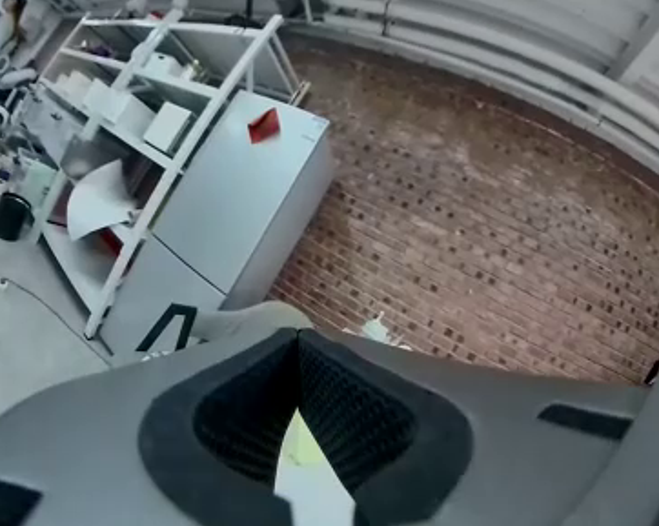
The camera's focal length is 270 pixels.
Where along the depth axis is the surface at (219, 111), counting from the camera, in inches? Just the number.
45.2
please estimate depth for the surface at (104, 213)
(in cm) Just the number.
114.5
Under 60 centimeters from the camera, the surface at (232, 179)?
no
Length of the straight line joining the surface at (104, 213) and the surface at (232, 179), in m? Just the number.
0.756
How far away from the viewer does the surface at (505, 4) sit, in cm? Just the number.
114.2
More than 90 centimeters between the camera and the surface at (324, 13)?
yes
